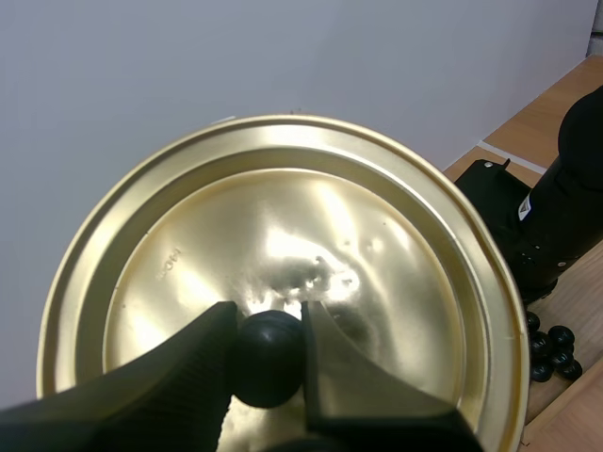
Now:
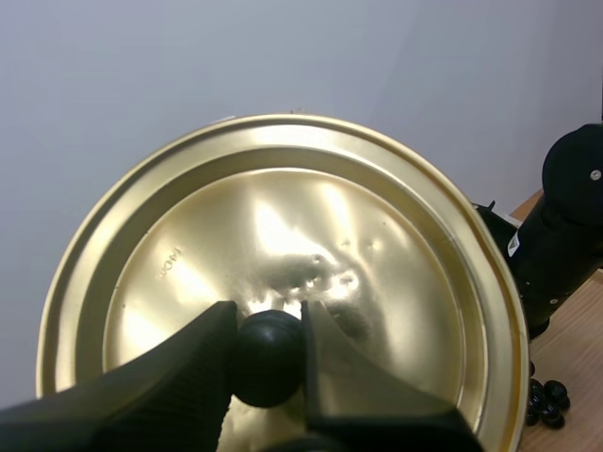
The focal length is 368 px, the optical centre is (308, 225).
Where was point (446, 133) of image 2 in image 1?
[428, 33]
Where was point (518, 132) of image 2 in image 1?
[506, 42]
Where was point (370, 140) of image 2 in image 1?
moved
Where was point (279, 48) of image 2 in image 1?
out of view
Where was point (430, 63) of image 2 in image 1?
out of view
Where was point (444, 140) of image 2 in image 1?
[425, 43]
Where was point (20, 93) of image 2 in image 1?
out of view
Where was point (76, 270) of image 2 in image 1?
moved
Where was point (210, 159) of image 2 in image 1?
moved
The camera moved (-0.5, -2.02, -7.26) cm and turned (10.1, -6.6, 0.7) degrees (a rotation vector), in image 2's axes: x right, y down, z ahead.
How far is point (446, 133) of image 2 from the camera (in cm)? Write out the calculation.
In image 1: (428, 33)
Lens distortion: small
With the camera's turn undone = (428, 33) rotated by (-10.1, 6.6, -0.7) degrees = (464, 101)
Parallax in y = 101 - 133 = -32 px
Pixels from centre = 101 - 225 = -124 px
Depth = (focal length * move down - pixels from centre * move ahead) / parallax = (368 * (-2.02) - (-124) * (-7.26)) / (-32) = (-743.36 - 900.24) / (-32) = -1643.6 / (-32) = 51.4 cm
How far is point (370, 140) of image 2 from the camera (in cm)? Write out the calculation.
In image 1: it moved, so can't triangulate
Depth ≈ 13.9 cm
